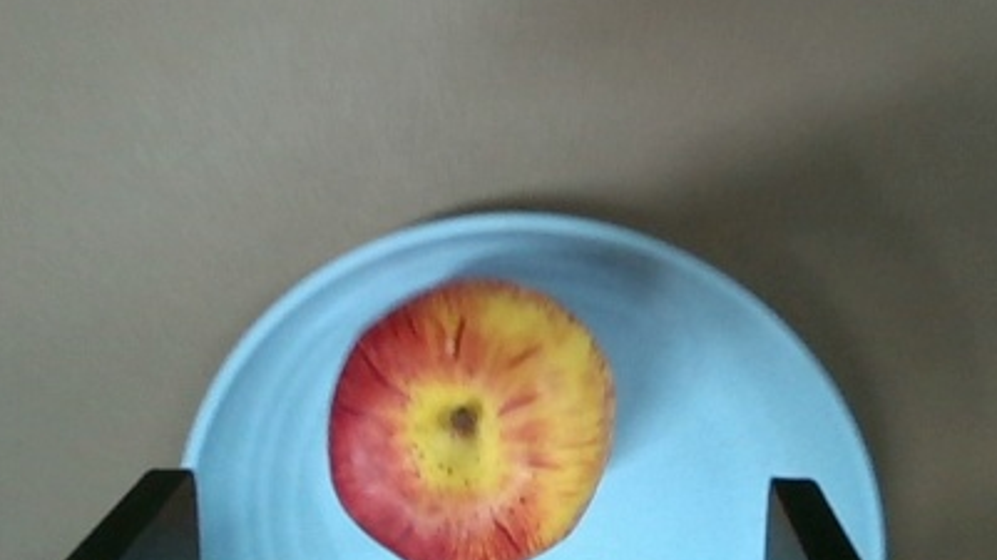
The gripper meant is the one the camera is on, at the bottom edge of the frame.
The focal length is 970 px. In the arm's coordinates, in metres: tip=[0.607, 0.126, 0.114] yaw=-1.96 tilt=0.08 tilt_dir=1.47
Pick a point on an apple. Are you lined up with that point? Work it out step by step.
Apple: at (473, 396)
Where the gripper would land: (522, 405)
Error right in the image ≈ -0.012 m
Error up in the image ≈ 0.002 m
Image right, in the arm's axes = (cos(yaw), sin(yaw)) = (cos(-1.96), sin(-1.96)) = (-0.379, -0.925)
Image up, in the arm's axes = (-sin(yaw), cos(yaw)) = (0.925, -0.379)
Move = error right * image right + error up * image up = -0.012 * (-0.379, -0.925) + 0.002 * (0.925, -0.379) = (0.006, 0.010) m
New position = tip + move = (0.607, 0.126) + (0.006, 0.010) = (0.613, 0.136) m
Distance to move = sqrt(0.006^2 + 0.010^2) = 0.012 m
Lined up (within 0.02 m)? 0.012 < 0.02, so yes
